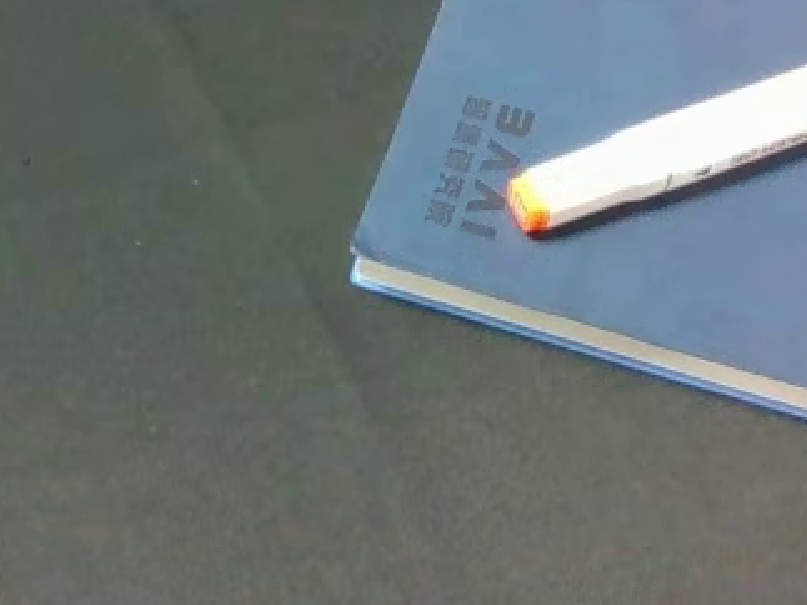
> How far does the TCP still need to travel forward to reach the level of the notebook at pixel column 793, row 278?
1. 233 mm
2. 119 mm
1
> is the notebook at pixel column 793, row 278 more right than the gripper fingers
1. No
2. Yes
2
